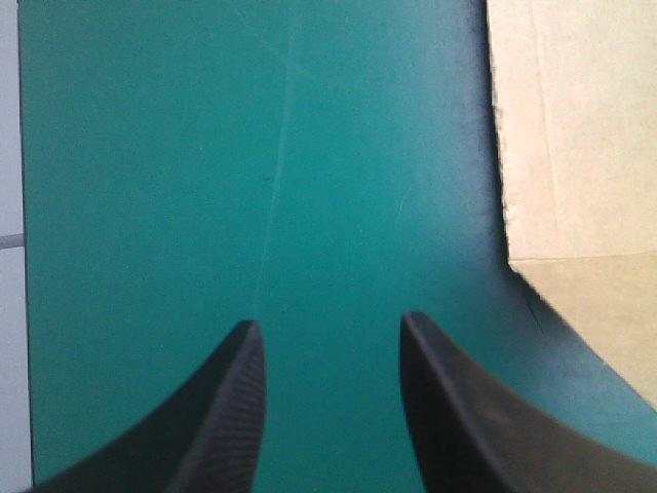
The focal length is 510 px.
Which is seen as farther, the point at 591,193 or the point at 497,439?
the point at 591,193

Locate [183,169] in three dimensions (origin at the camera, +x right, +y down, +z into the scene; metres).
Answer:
(-0.082, -0.030, 0.296)

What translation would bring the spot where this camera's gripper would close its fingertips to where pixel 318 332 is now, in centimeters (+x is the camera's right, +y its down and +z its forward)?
(-0.5, 2.7, 14.8)

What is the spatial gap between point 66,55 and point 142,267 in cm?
14.5

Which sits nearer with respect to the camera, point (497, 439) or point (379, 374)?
point (497, 439)

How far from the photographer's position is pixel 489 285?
0.806 ft

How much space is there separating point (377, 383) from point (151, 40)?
23.6 centimetres

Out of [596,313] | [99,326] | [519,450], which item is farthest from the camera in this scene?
[99,326]

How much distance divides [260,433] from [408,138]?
18.3 cm

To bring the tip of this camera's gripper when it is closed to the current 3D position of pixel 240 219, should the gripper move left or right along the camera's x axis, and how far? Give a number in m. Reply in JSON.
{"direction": "left", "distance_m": 0.048}

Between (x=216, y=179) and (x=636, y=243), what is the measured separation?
0.212 meters

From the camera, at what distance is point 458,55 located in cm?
25.6

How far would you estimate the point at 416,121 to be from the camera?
26.0 centimetres

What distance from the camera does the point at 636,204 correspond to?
228 mm

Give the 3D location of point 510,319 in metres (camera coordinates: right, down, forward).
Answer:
(0.088, 0.047, 0.242)

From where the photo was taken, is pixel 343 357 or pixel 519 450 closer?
pixel 519 450

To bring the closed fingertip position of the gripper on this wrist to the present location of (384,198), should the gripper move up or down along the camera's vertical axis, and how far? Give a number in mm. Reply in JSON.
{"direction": "up", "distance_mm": 43}

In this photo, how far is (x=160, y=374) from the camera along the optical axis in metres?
0.293

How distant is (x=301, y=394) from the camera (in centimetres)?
26.9

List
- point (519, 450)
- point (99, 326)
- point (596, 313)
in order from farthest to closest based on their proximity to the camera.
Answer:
1. point (99, 326)
2. point (596, 313)
3. point (519, 450)

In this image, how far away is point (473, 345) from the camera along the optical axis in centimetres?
24.6

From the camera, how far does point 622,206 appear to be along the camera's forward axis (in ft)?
0.753

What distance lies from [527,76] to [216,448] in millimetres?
228

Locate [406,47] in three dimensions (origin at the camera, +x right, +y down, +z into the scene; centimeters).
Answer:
(4.2, -9.0, 26.4)

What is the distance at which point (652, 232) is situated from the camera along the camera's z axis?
0.740ft

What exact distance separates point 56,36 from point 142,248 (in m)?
0.150

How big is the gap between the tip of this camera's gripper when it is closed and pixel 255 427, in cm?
2.4
